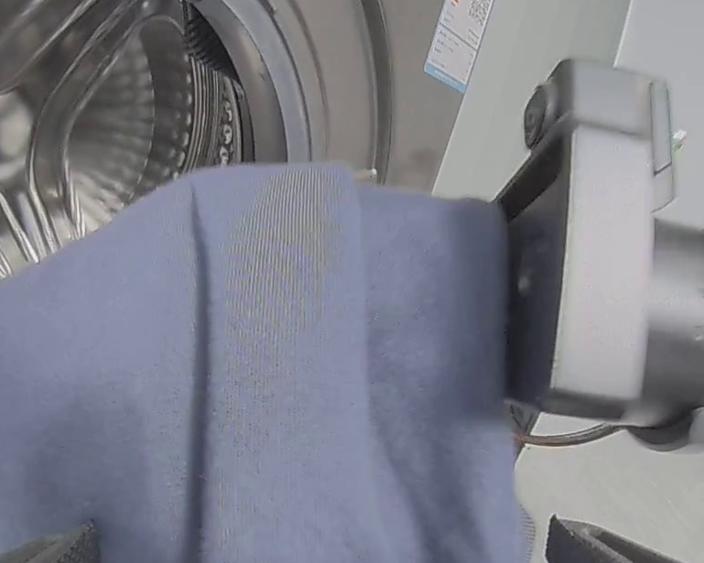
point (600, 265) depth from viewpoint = 7.2 centimetres
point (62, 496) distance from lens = 9.3 centimetres
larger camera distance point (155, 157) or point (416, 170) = point (155, 157)
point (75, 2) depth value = 37.4 centimetres
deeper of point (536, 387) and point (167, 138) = point (167, 138)
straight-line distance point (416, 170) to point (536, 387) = 31.9 centimetres
